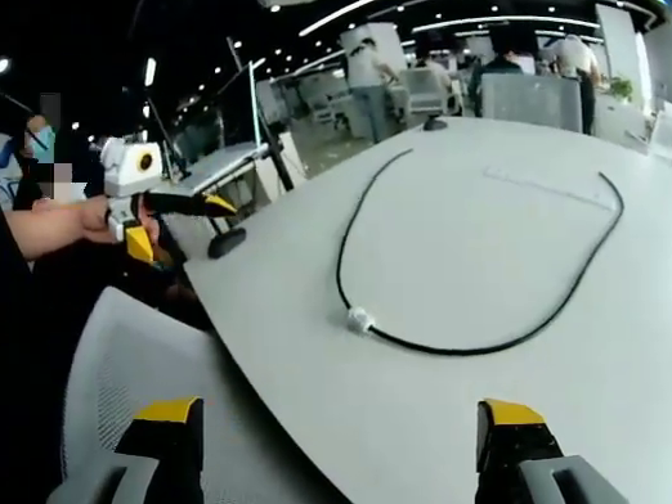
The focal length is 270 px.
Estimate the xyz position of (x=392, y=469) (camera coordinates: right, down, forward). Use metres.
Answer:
(0.046, 0.171, 0.161)

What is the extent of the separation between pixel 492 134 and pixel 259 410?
38.20 inches

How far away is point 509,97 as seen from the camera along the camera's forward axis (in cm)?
81.6

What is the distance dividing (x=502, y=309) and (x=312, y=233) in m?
0.356

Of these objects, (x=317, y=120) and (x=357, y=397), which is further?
(x=317, y=120)

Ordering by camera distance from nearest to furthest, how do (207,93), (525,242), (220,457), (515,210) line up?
1. (220,457)
2. (525,242)
3. (515,210)
4. (207,93)

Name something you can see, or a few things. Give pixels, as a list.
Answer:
- small white cable gland [358, 320]
- long black cable [458, 352]
- mesh chair seat [164, 377]

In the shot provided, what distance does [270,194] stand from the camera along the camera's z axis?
210.3 centimetres

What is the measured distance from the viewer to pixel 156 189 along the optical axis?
314 millimetres

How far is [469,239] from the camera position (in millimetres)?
362

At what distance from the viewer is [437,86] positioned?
7.752ft

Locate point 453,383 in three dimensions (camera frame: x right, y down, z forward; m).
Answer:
(0.107, 0.117, 0.208)

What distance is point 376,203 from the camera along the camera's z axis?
532 mm

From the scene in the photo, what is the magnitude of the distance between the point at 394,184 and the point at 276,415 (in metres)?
0.511

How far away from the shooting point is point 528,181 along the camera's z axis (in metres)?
0.443

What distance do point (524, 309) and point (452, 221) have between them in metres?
0.202

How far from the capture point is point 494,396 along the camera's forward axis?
182 mm

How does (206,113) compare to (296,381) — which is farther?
(206,113)
